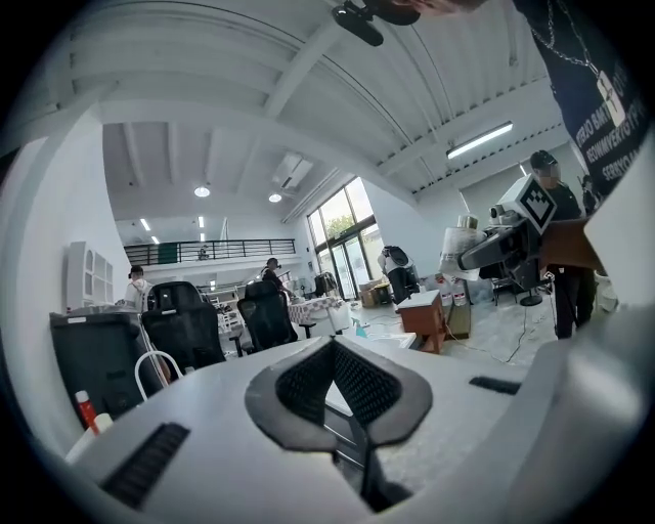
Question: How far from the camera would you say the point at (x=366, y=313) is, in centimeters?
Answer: 394.7 centimeters.

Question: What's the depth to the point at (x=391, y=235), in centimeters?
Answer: 451.3 centimeters.

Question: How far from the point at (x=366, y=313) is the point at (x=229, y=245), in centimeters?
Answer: 617.6 centimeters.

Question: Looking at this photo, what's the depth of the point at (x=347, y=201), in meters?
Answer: 5.915 meters.

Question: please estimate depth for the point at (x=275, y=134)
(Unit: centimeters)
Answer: 118.0 centimeters.

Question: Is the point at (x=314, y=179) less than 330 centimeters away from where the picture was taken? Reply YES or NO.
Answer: NO.

